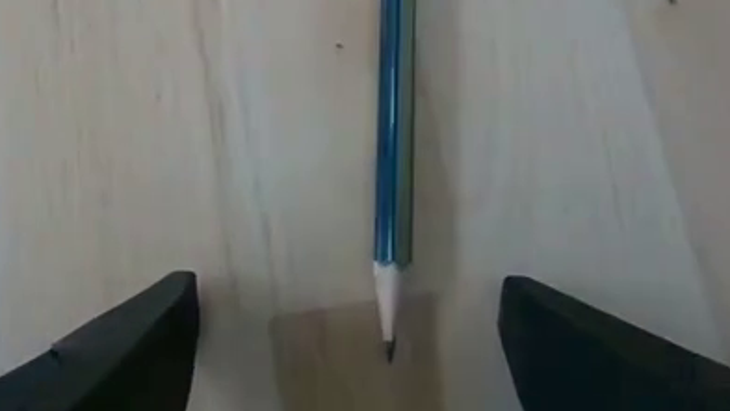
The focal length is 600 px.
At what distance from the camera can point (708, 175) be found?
0.13 m

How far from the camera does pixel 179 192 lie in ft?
0.38

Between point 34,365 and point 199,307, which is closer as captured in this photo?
point 34,365

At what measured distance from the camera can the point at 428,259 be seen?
0.384ft

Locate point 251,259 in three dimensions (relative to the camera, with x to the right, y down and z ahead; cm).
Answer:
(-2.2, 1.0, 11.4)

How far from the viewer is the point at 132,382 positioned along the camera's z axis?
0.07 meters

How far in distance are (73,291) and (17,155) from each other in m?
0.03

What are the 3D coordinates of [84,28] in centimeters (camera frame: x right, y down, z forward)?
(-5.8, -3.7, 11.9)

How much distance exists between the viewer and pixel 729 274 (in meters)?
0.12

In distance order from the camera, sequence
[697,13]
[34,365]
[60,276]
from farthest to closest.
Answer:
1. [697,13]
2. [60,276]
3. [34,365]

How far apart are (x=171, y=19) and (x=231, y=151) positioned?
31 mm

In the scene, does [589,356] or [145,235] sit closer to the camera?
[589,356]

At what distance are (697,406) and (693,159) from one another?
0.07 m

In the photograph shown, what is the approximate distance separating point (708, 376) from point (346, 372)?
0.06m

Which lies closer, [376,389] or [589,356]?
[589,356]

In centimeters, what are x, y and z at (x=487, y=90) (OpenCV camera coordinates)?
(2.5, -2.3, 12.5)

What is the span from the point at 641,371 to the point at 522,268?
4.6 cm

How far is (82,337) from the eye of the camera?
0.242 feet

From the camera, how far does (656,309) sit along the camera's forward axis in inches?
4.73

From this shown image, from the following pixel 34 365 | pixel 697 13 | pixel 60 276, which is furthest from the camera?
pixel 697 13

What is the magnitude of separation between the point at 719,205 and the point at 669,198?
0.033 ft

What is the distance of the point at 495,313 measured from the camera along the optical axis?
4.60 inches

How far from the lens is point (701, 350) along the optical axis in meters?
0.12
